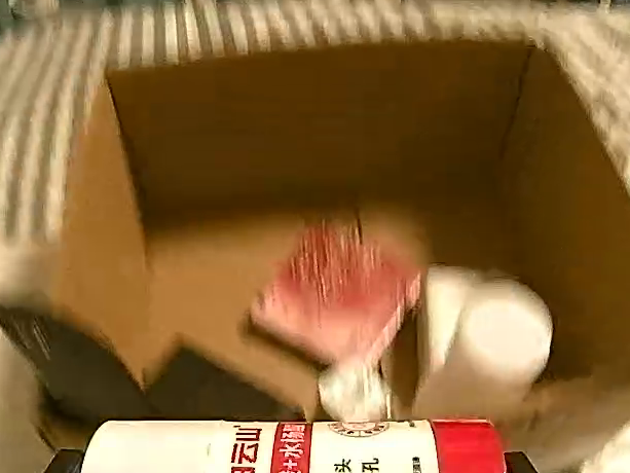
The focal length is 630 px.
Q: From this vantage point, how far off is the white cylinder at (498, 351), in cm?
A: 19.5 cm
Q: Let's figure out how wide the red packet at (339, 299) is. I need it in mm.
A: 68 mm
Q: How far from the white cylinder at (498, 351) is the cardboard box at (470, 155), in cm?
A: 18.1 cm
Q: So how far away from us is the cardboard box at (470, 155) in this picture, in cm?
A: 34.4 cm
